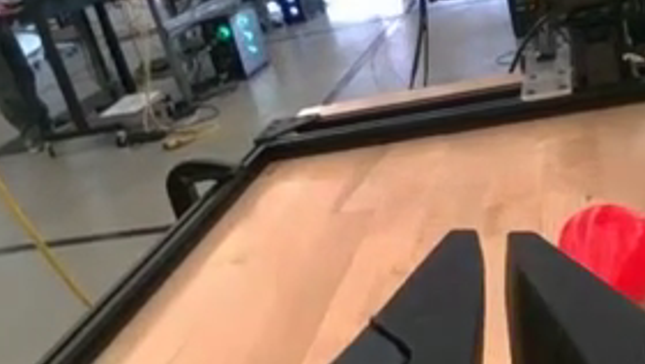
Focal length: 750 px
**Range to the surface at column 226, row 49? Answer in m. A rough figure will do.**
That's 5.1 metres.

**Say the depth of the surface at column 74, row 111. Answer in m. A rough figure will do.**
About 5.1 metres from the camera.

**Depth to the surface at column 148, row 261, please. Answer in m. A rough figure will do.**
Roughly 0.6 metres from the viewpoint.

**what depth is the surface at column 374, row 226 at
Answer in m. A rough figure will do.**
Around 0.6 metres.

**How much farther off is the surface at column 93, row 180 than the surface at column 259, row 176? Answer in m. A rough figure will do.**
by 3.5 metres

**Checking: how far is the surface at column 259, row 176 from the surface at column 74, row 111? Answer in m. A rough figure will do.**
The distance is about 4.6 metres.

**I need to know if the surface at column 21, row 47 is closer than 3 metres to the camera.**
No.

